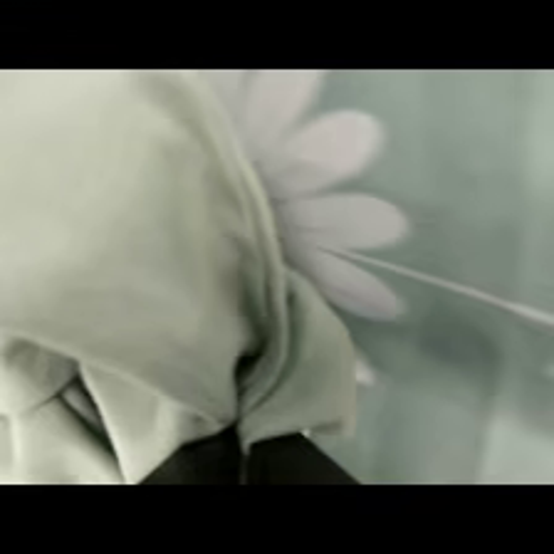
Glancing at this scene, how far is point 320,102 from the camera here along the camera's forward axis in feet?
0.420

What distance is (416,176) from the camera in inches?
4.80

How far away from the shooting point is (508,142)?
0.106m

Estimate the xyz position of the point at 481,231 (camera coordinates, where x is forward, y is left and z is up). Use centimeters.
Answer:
(11.9, -5.0, 1.6)

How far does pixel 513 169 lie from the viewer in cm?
10.8

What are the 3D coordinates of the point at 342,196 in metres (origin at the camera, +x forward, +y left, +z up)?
(0.137, -0.025, 0.027)

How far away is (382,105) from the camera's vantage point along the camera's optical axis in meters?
0.118

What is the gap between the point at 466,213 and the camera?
0.119 metres

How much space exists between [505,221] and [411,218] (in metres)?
0.020

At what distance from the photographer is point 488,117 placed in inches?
4.16

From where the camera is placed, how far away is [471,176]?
11.4cm

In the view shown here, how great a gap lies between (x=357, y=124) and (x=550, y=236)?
0.149 ft

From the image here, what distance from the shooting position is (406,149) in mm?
120

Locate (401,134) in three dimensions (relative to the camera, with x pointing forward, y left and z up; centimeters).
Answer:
(11.9, -3.4, 3.6)
